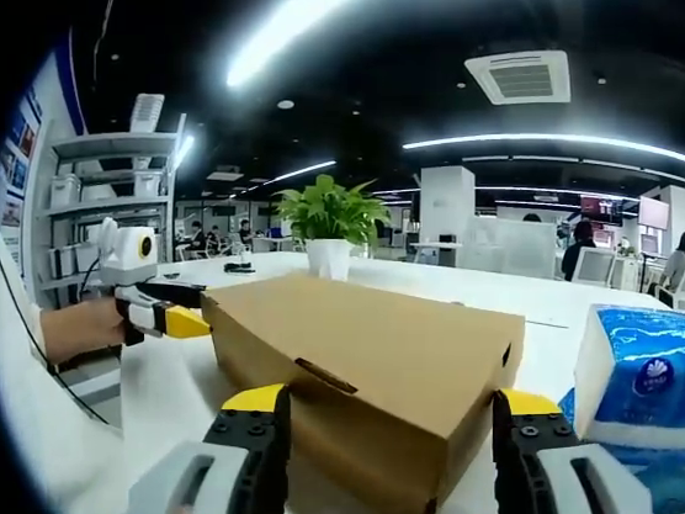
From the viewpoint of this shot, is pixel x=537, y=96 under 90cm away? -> No.
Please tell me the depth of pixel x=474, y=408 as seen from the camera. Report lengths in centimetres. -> It's about 7.8cm away.
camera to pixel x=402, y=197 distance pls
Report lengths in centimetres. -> Maybe 556.5cm.
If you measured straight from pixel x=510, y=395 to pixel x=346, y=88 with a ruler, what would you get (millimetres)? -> It comes to 3259mm.
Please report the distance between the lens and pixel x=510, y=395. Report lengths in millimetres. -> About 81mm.
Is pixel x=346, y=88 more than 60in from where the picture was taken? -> Yes.
